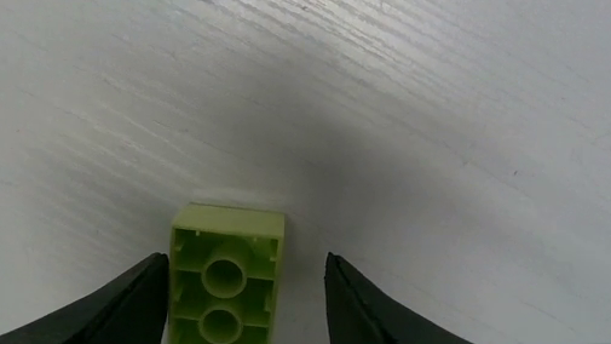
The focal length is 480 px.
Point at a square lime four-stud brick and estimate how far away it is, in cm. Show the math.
Pixel: (226, 248)
Opposite edges: (171, 284), (276, 294)
Apparent size = √((276 - 171)² + (294 - 284)²) = 105 px
True size ≈ 3.1 cm
Distance from the camera = focal length × true size / apparent size = 480 × 3.1 / 105 = 14.2 cm
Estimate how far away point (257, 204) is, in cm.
15.3
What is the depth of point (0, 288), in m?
0.17
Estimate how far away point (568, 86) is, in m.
0.14
